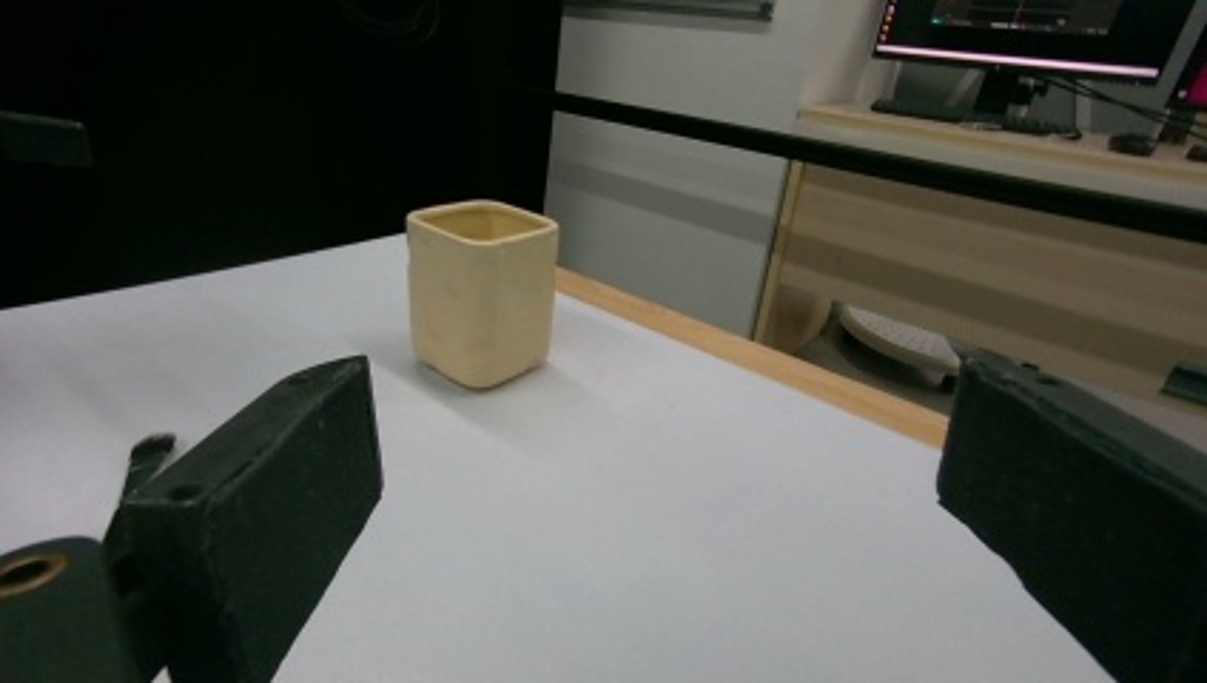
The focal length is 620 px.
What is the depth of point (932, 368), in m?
1.804
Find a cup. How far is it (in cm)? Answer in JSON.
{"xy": [479, 291], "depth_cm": 38.7}
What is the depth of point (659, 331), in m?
0.586
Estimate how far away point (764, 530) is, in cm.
33.4
